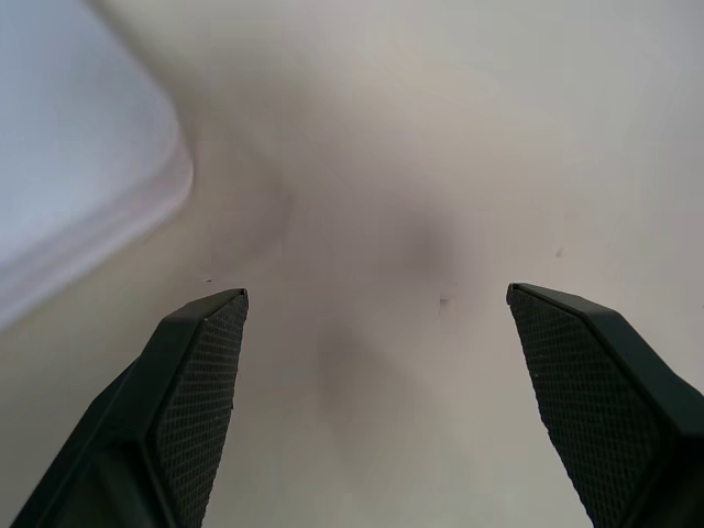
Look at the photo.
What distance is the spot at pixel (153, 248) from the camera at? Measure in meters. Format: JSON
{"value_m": 0.126}
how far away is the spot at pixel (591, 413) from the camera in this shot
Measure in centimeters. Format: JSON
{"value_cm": 7.0}
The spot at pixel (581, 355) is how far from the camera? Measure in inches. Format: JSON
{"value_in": 2.8}
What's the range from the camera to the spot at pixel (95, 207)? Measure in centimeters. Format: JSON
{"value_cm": 11.2}
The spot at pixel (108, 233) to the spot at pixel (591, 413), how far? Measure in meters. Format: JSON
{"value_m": 0.118}
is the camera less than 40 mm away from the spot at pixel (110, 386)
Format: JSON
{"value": false}
